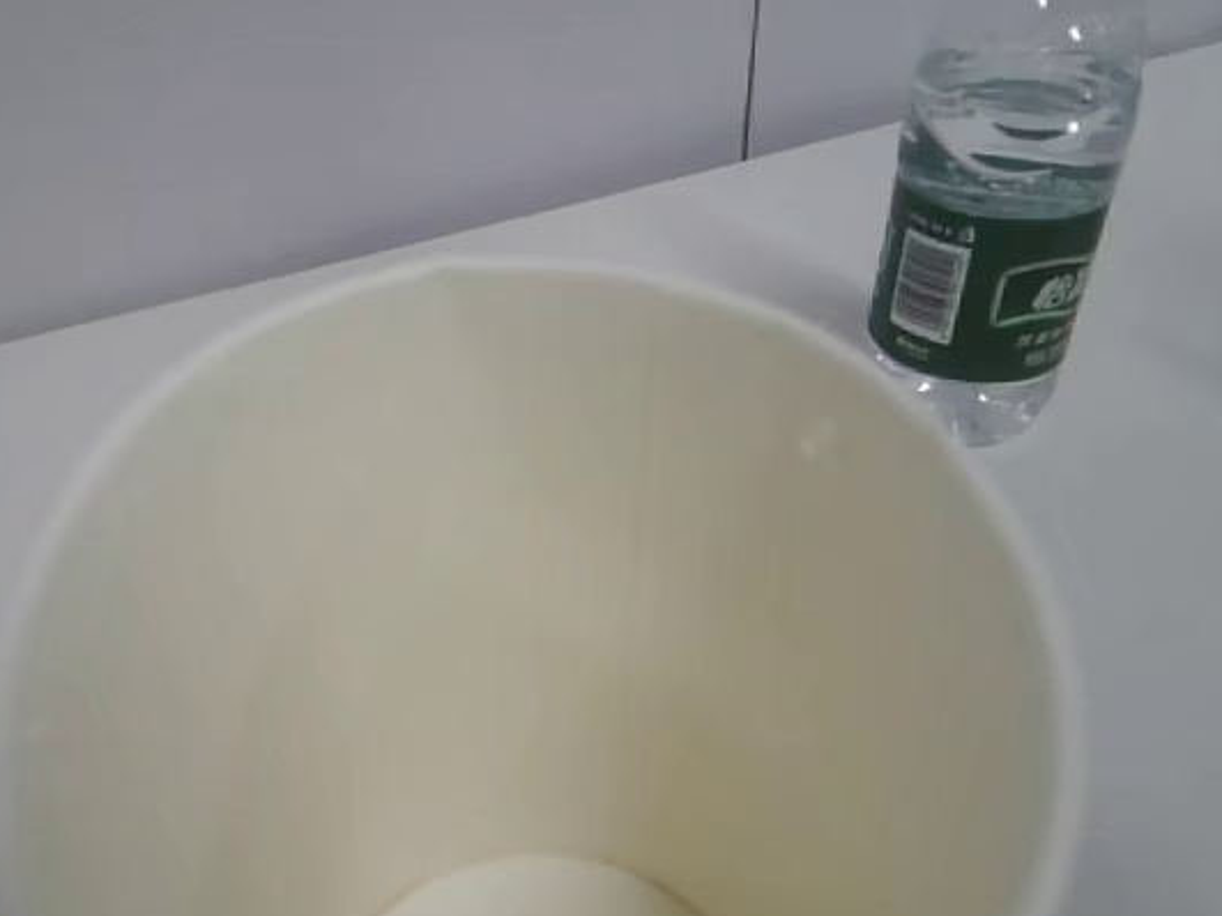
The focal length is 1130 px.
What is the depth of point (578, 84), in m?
0.488
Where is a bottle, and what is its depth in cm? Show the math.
Pixel: (1022, 109)
Edge pixels: (897, 182), (1101, 229)
Span in the image = √((1101 - 897)² + (229 - 182)²) = 209 px
True span ≈ 5.5 cm
Depth = focal length × true span / span in the image = 1130 × 5.5 / 209 = 29.7 cm
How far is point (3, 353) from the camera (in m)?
0.413
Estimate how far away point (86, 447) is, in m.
0.364
